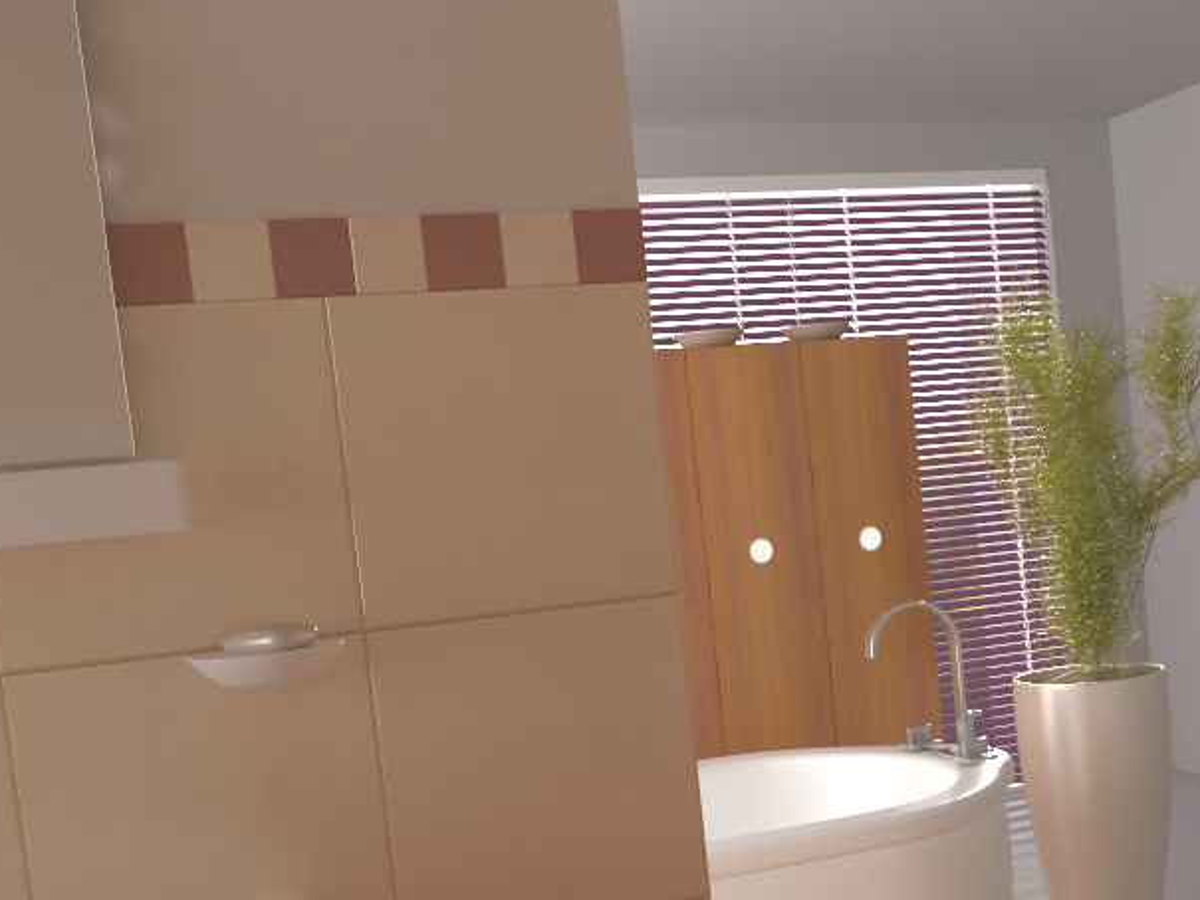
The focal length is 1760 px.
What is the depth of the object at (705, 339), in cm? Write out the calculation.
Edge pixels: (675, 340), (742, 334)
Physical span ≈ 15.7 cm
Apparent span = √((742 − 675)² + (340 − 334)²) = 67 px
Depth = focal length × physical span ÷ apparent span = 1760 × 15.7 ÷ 67 = 412.4 cm
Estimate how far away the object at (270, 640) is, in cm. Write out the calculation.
Edge pixels: (221, 645), (318, 632)
Physical span ≈ 7.5 cm
Apparent span = √((318 − 221)² + (645 − 632)²) = 98 px
Depth = focal length × physical span ÷ apparent span = 1760 × 7.5 ÷ 98 = 134.7 cm
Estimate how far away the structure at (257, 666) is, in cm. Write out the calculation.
Edge pixels: (188, 662), (343, 643)
Physical span ≈ 12.0 cm
Apparent span = √((343 − 188)² + (662 − 643)²) = 156 px
Depth = focal length × physical span ÷ apparent span = 1760 × 12.0 ÷ 156 = 135.4 cm
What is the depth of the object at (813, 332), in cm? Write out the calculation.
Edge pixels: (783, 334), (850, 327)
Physical span ≈ 16.1 cm
Apparent span = √((850 − 783)² + (334 − 327)²) = 67 px
Depth = focal length × physical span ÷ apparent span = 1760 × 16.1 ÷ 67 = 422.9 cm
